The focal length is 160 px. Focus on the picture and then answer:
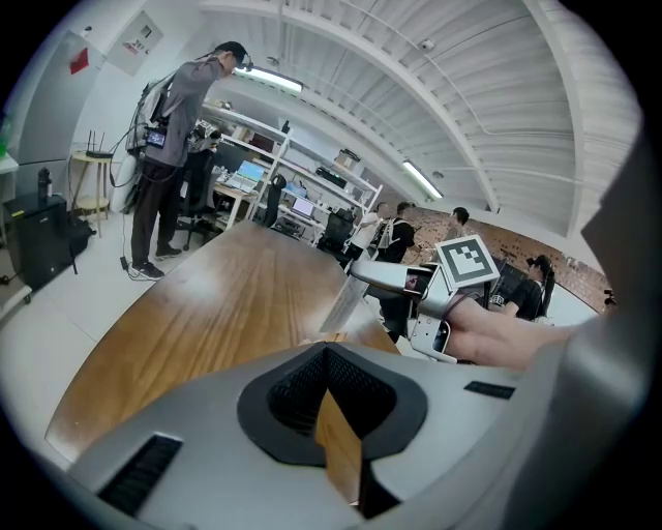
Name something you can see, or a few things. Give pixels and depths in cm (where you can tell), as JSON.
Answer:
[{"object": "holder", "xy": [339, 450]}, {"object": "card", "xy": [347, 300], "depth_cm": 23.9}]

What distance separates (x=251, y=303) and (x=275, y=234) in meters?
0.597

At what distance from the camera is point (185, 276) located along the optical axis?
0.264 m

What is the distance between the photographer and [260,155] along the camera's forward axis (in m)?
2.246

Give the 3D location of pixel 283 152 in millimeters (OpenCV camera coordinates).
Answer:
(-760, -1883, 2335)

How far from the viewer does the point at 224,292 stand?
0.296 m

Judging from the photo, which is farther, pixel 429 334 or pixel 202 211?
pixel 202 211

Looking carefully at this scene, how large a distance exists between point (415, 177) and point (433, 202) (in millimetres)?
896

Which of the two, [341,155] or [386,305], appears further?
[341,155]

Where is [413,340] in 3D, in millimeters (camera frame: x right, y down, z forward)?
(102, 95, 163)

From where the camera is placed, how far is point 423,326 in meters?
0.160

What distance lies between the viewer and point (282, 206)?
2.410m

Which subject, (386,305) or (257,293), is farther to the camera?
(257,293)

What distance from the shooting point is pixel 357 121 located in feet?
7.788

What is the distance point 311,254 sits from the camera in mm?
852

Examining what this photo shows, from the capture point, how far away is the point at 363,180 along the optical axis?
2709mm

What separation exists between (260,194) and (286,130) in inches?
153.72

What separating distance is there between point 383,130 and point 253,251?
3.317 m
